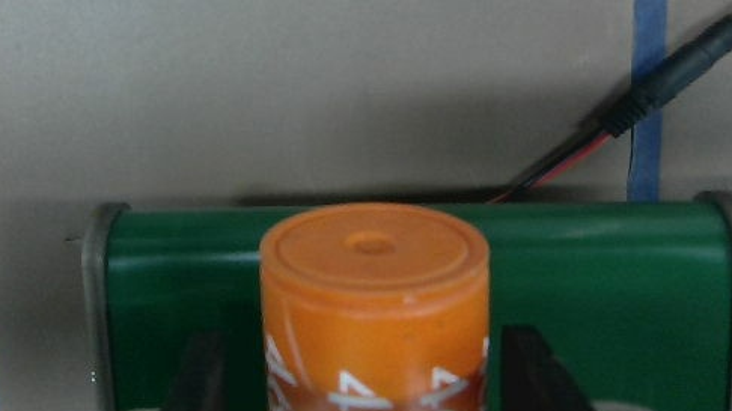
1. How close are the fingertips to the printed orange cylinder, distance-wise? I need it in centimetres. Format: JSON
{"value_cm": 4.3}
